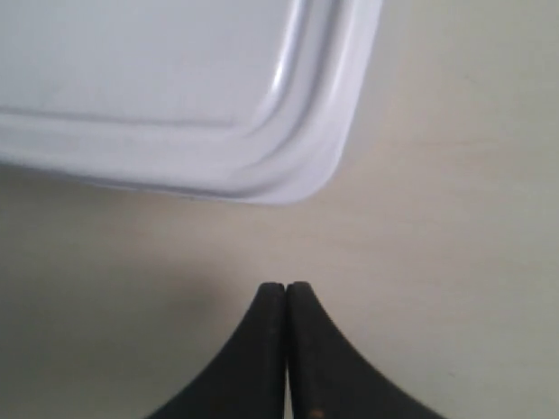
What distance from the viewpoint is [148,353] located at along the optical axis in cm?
17.8

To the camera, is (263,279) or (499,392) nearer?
(499,392)

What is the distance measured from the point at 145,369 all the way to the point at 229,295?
0.162 feet

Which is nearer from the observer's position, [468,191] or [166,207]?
[468,191]

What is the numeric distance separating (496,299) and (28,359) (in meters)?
0.196

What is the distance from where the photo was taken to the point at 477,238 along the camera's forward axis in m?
0.130

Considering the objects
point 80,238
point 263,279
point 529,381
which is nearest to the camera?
point 529,381

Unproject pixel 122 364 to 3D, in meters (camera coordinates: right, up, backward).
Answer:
(-0.063, -0.062, -0.183)

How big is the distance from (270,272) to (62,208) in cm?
10.4

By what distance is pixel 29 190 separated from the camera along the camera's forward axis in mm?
207

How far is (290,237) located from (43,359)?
5.18 inches

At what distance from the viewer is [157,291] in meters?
0.177

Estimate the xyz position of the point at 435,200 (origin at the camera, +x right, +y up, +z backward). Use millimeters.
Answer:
(47, 3, -135)

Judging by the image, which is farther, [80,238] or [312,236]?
[80,238]

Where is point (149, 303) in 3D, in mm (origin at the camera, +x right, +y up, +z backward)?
(-52, -37, -178)

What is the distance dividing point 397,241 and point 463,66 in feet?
0.185

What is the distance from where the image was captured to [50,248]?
0.201m

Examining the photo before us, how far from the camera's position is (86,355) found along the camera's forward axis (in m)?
0.191

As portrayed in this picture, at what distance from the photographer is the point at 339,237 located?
0.146m

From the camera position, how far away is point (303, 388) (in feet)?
0.236

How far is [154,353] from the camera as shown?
6.97 inches

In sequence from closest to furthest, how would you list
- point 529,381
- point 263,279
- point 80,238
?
point 529,381 → point 263,279 → point 80,238

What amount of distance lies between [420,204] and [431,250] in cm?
1.4
